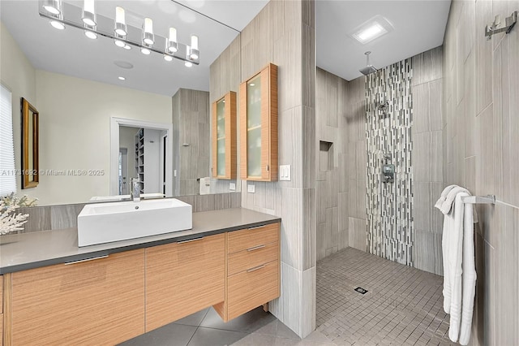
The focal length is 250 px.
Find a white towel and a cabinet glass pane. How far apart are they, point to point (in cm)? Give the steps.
White towel: pixel (455, 267), depth ≈ 114.1 cm
Cabinet glass pane: pixel (254, 127), depth ≈ 187.9 cm
Difference across the image ≈ 119.0 cm
Depth difference = 187.9 - 114.1 = 73.8 cm
Total distance = sqrt(difference across the image^2 + depth difference^2) = sqrt(119.0^2 + 73.8^2) = 140.0 cm
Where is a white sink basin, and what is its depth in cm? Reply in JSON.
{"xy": [131, 220], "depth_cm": 128.2}
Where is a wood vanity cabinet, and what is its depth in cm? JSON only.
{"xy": [259, 126], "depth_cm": 183.2}
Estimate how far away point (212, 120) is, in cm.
203.2
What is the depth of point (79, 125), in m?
1.497
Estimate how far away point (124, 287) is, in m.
1.219
